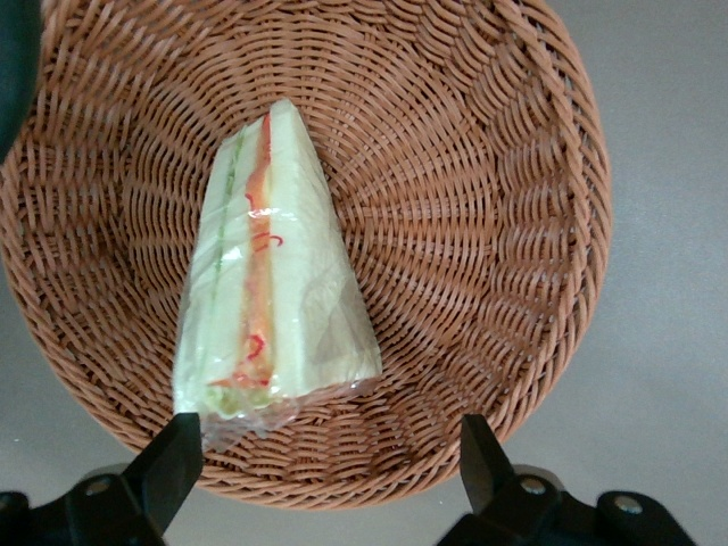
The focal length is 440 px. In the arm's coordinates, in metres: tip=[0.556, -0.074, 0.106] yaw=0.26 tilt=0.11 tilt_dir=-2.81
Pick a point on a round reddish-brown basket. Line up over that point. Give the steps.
Round reddish-brown basket: at (448, 110)
Going straight down, the gripper lands at: (340, 402)
Error right in the image ≈ 0.046 m
Error up in the image ≈ 0.125 m
Image right, in the arm's axes = (cos(yaw), sin(yaw)) = (cos(0.26), sin(0.26)) = (0.966, 0.257)
Image up, in the arm's axes = (-sin(yaw), cos(yaw)) = (-0.257, 0.966)
Move = error right × image right + error up × image up = 0.046 × (0.966, 0.257) + 0.125 × (-0.257, 0.966) = (0.012, 0.133) m
New position = tip + move = (0.556, -0.074) + (0.012, 0.133) = (0.568, 0.059) m
Length of the move = √(0.012² + 0.133²) = 0.134 m
Lined up already (within 0.02 m)? 0.134 ≥ 0.02, so no
